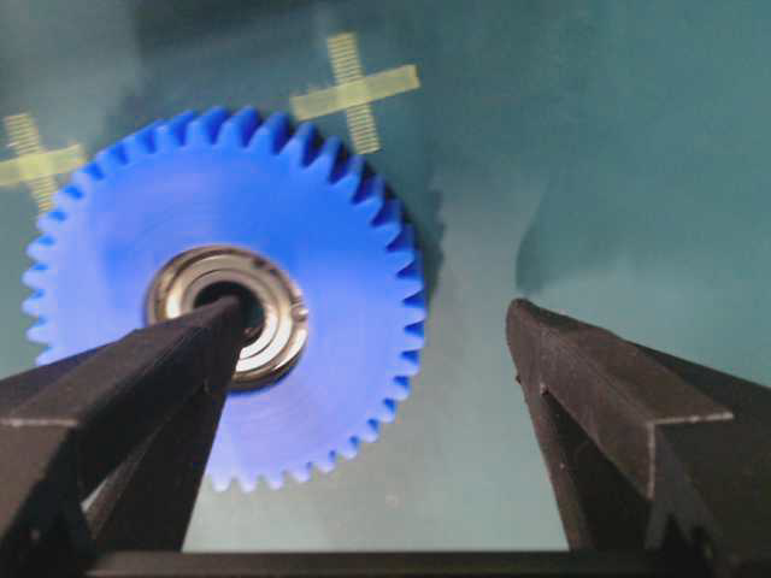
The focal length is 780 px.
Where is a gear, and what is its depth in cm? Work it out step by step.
Pixel: (325, 230)
Edges: (76, 172), (402, 400)
Size in pixels = sqrt((402 - 76)^2 + (400 - 172)^2) = 398 px
Actual size: about 8.0 cm
Distance = focal length * actual size / size in pixels = 780 * 8.0 / 398 = 15.7 cm
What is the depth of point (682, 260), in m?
0.175
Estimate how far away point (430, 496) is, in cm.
20.1
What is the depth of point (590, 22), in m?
0.157
